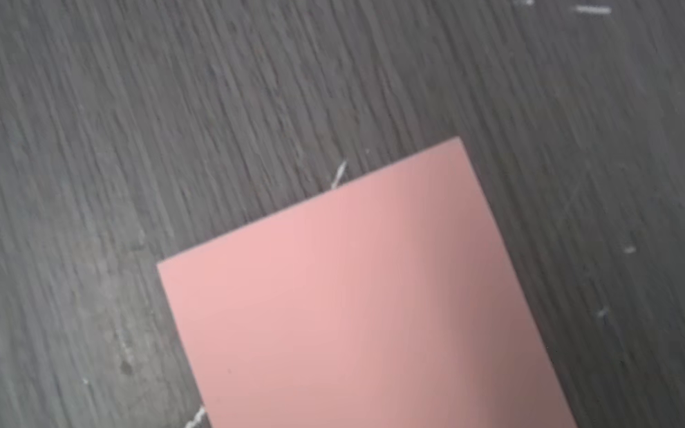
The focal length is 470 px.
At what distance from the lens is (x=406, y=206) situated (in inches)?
4.21

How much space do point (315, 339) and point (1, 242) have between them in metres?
0.082

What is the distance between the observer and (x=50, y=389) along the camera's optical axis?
0.342 ft

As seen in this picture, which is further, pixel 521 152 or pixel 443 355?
pixel 521 152

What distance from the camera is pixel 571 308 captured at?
0.114 metres

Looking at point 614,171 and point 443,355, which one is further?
point 614,171

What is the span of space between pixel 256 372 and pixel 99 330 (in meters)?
0.042

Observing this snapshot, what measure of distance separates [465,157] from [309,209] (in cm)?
3.7

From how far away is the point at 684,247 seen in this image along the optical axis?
11.9 centimetres

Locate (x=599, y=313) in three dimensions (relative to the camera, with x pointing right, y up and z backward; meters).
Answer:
(0.062, -0.023, -0.115)

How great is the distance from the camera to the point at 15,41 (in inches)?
4.78

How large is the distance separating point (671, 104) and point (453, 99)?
0.054 meters

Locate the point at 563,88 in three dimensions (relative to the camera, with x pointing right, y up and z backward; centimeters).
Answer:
(5.5, 2.8, -12.5)

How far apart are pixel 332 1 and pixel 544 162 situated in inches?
2.57

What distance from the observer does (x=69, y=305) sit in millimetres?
109

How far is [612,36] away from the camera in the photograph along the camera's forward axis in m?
0.129

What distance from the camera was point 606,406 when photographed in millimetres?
110

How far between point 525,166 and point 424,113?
2.8 cm

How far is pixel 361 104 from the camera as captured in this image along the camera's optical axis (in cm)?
12.2

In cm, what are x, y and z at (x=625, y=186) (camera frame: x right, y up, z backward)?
(6.9, 0.5, -12.1)

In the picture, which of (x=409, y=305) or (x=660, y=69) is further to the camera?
(x=660, y=69)
